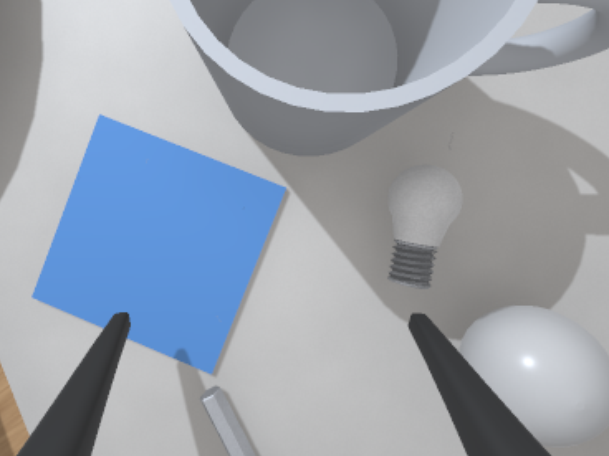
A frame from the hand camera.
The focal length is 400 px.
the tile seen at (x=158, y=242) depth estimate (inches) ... 6
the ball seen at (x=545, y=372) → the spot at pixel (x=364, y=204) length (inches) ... 3
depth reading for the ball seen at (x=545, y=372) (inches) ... 5
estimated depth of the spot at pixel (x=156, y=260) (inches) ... 6
